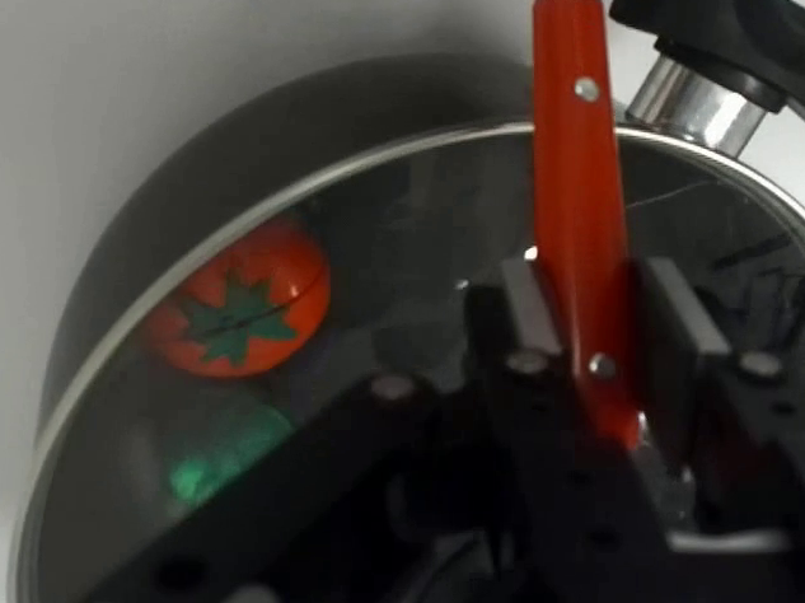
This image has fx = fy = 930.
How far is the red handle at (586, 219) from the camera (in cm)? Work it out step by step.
True span ≈ 1.6 cm
Edges: (535, 225), (623, 216)
Span in the image = sqrt((623 - 535)^2 + (225 - 216)^2) = 88 px
Distance = focal length * true span / span in the image = 930 * 1.6 / 88 = 16.9 cm
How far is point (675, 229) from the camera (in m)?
0.251
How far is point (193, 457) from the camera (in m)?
0.311
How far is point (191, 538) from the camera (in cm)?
9.4
